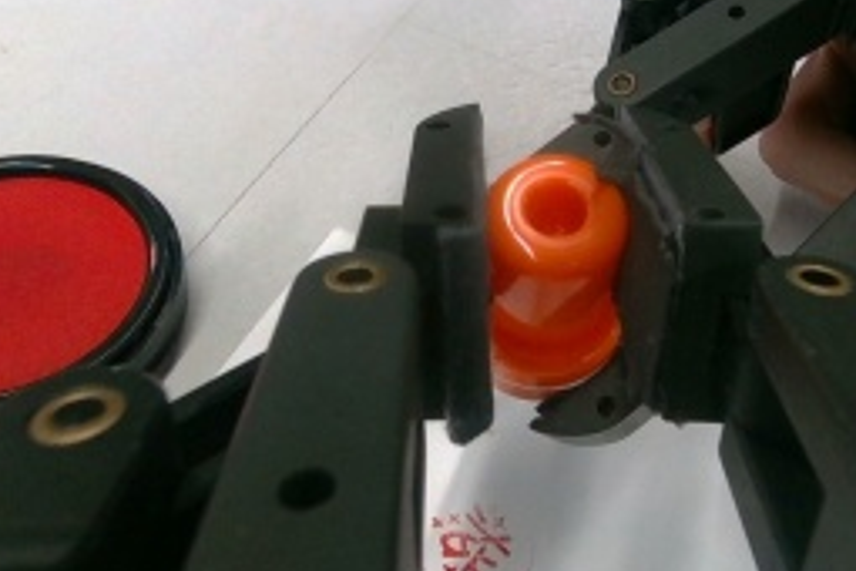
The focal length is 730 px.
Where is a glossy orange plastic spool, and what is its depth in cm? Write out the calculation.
Pixel: (558, 223)
Endpoints: (557, 156), (557, 391)
Apparent size = 391 - 156 = 235 px
Actual size ≈ 3.3 cm
Distance from the camera = focal length · actual size / apparent size = 730 · 3.3 / 235 = 10.3 cm
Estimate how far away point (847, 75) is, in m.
0.165
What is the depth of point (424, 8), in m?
0.255
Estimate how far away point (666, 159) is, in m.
0.091
